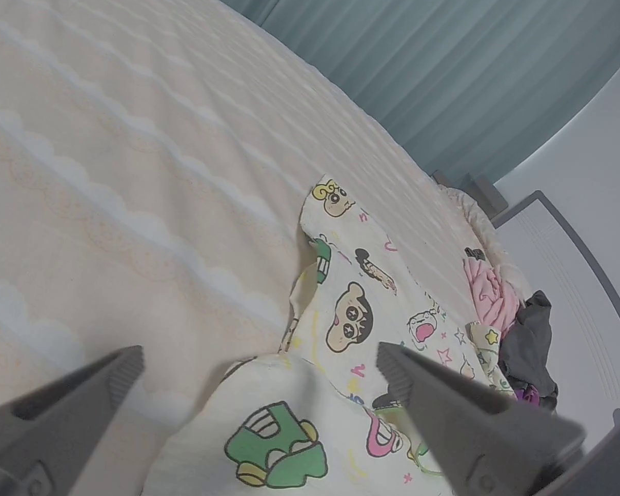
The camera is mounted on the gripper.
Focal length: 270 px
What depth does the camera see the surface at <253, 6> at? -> The range from the camera to the surface at <253, 6> is 93.1 centimetres.
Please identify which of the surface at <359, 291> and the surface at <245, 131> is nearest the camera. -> Between the surface at <359, 291> and the surface at <245, 131>, the one that comes first in depth is the surface at <359, 291>.
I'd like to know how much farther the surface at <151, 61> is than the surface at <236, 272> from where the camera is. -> The surface at <151, 61> sits deeper in the scene than the surface at <236, 272>, by 5.1 centimetres.
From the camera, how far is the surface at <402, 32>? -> Measured from the camera, the surface at <402, 32> is 102.6 centimetres away.
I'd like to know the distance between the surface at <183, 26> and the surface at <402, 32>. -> Measured point to point, the surface at <183, 26> and the surface at <402, 32> are 117.1 centimetres apart.
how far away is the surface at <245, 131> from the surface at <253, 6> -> The distance separating the surface at <253, 6> and the surface at <245, 131> is roughly 122.9 centimetres.
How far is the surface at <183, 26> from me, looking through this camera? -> By my estimate, the surface at <183, 26> is 32.1 centimetres from the camera.
